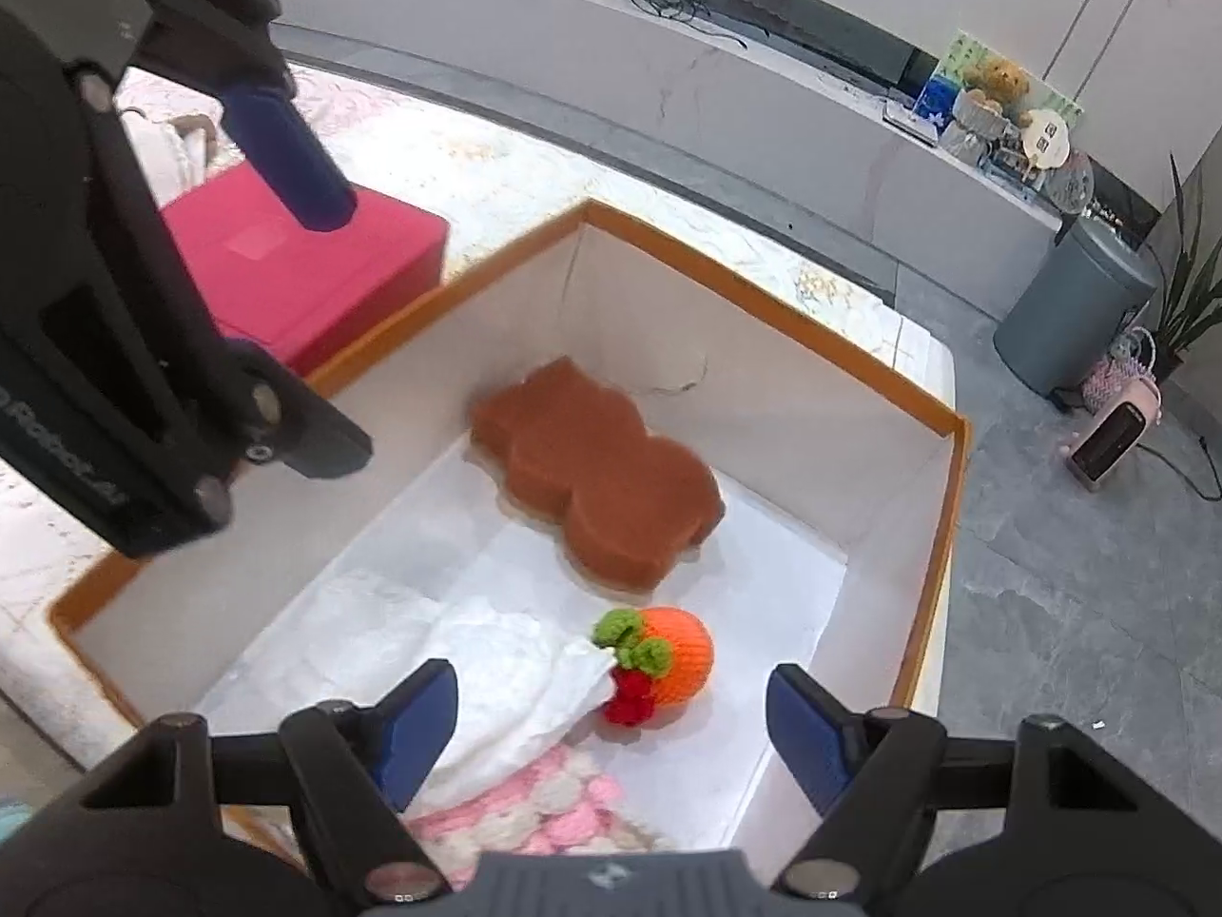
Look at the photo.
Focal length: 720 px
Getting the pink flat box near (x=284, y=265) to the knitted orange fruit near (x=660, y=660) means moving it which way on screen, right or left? right
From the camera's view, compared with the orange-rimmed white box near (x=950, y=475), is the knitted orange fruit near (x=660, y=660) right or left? left
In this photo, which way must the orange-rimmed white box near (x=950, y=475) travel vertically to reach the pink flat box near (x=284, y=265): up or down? up
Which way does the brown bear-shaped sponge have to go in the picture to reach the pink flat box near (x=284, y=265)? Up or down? up
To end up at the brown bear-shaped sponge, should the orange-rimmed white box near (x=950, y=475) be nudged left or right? left
